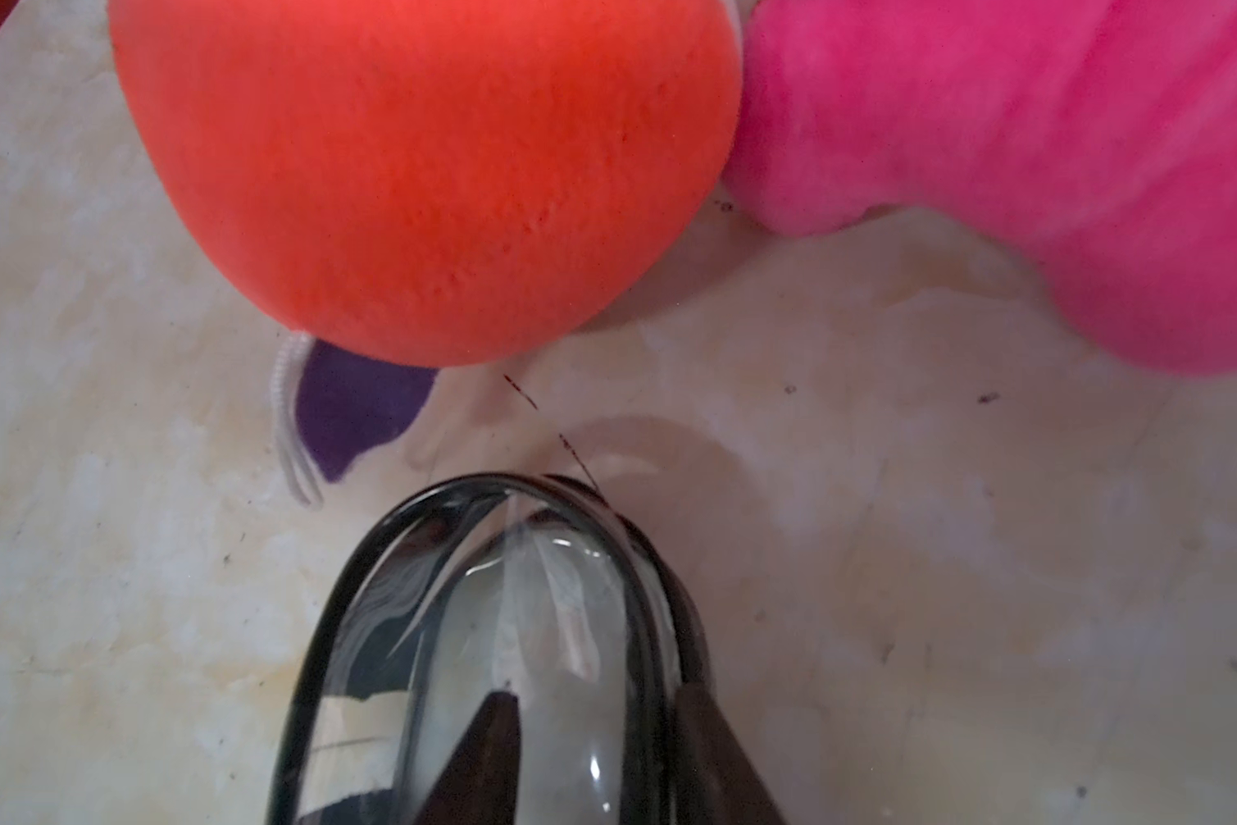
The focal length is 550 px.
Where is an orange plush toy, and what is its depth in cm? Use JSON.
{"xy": [432, 110], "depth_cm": 7.3}
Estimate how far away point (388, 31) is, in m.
0.071
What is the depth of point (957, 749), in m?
0.107
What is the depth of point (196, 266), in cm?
20.0
